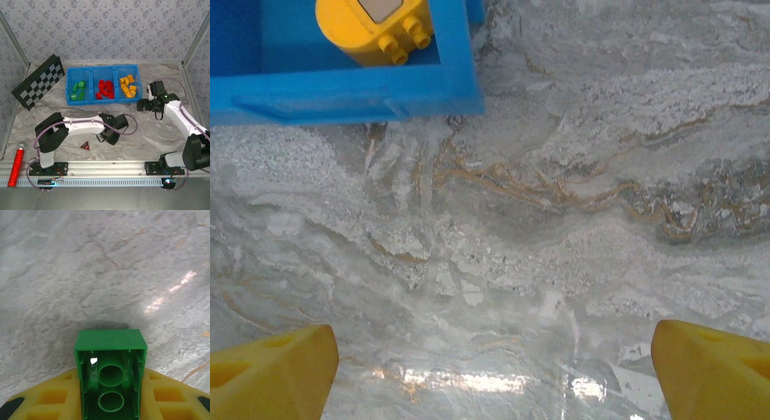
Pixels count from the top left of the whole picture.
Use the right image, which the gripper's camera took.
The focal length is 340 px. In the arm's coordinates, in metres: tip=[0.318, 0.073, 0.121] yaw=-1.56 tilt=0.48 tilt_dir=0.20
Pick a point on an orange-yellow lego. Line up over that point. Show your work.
Orange-yellow lego: at (382, 31)
Going straight down, the gripper lands at: (511, 277)
Error right in the picture: about -0.060 m
Error up in the picture: about 0.128 m
Picture right, in the arm's axes = (cos(yaw), sin(yaw)) = (cos(-1.56), sin(-1.56)) = (0.011, -1.000)
Picture up, in the arm's axes = (-sin(yaw), cos(yaw)) = (1.000, 0.011)
Move = error right * picture right + error up * picture up = -0.060 * (0.011, -1.000) + 0.128 * (1.000, 0.011) = (0.127, 0.061) m
Target = tip + move = (0.318, 0.073) + (0.127, 0.061) = (0.445, 0.134) m
Distance to move = sqrt(0.127^2 + 0.061^2) = 0.141 m
Already lined up (within 0.02 m)? 0.141 >= 0.02, so no
